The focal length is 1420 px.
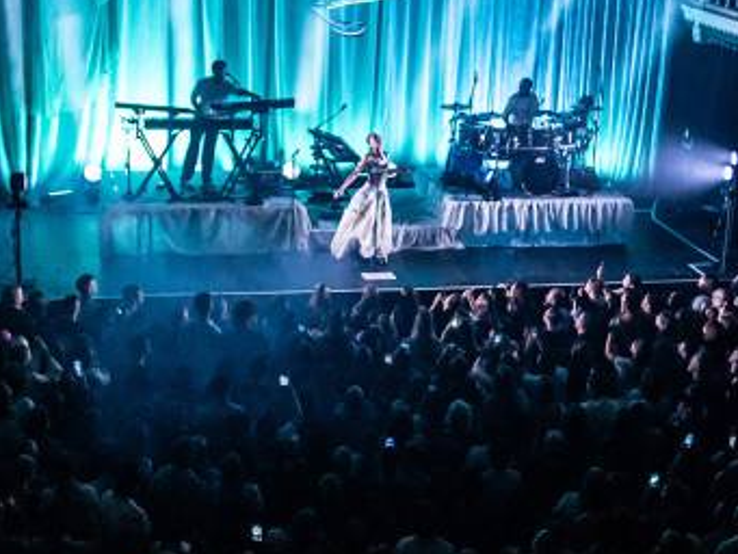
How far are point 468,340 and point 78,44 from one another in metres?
10.5

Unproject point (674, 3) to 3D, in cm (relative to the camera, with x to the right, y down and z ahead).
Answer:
(440, -394, 2041)

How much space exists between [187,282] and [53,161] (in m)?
5.00

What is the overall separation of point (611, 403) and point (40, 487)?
12.5 feet

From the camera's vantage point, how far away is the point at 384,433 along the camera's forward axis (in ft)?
29.3

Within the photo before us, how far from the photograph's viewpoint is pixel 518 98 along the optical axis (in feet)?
60.6

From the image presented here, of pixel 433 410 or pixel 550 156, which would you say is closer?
pixel 433 410

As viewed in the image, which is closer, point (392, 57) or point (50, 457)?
point (50, 457)

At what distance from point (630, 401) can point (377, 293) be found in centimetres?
369

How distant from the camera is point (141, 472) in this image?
7644mm

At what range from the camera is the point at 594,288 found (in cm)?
1225

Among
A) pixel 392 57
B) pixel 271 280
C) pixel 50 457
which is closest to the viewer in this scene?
pixel 50 457

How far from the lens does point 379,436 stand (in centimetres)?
874

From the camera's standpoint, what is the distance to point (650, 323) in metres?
11.6

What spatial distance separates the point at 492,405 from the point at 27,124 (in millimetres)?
12223

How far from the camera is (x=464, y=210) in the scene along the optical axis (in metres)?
17.3

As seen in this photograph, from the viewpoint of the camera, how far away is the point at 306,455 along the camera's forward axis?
7835 mm

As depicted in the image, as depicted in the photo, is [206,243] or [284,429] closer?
[284,429]

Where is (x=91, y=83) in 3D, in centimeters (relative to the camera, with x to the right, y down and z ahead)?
(-375, -263, 1987)

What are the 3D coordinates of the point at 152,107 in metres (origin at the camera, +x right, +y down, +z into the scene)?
(-2.61, -2.05, 17.62)

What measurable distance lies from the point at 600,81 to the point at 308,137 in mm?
4352

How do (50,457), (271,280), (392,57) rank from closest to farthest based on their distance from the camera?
(50,457), (271,280), (392,57)

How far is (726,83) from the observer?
809 inches
